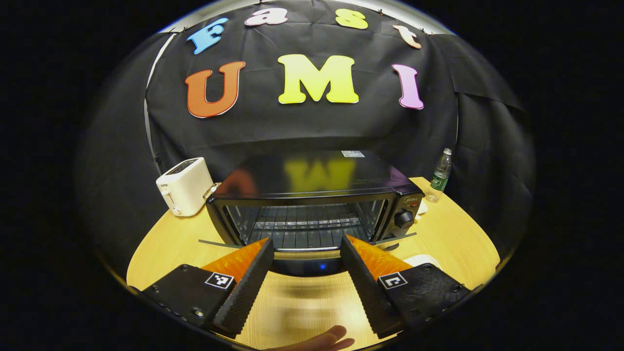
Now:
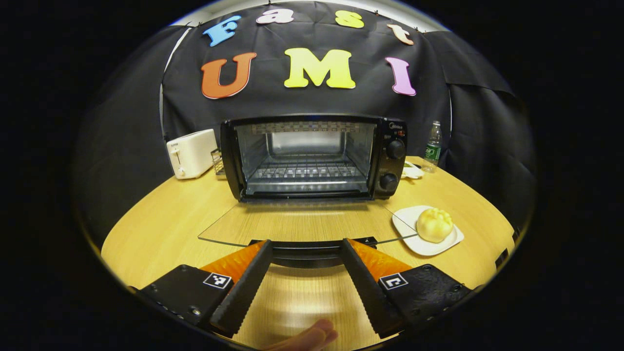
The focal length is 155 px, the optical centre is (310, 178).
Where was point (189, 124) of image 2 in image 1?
[179, 147]
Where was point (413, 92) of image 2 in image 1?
[421, 106]
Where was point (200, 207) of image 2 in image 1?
[205, 257]
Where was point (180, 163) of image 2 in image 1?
[174, 202]
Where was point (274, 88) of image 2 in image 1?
[267, 104]
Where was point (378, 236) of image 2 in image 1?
hidden
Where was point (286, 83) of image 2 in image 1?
[281, 98]
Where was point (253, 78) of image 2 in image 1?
[243, 92]
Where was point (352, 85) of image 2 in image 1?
[355, 98]
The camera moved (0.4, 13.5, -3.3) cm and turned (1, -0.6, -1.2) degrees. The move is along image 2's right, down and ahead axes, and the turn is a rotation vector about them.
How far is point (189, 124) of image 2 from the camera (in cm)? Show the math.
Same point in image 1: (179, 147)
Lens distortion: too large to triangulate
Depth ≈ 56.8 cm
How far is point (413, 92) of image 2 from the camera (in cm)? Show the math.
Same point in image 1: (421, 106)
Lens distortion: too large to triangulate
Depth ≈ 57.8 cm
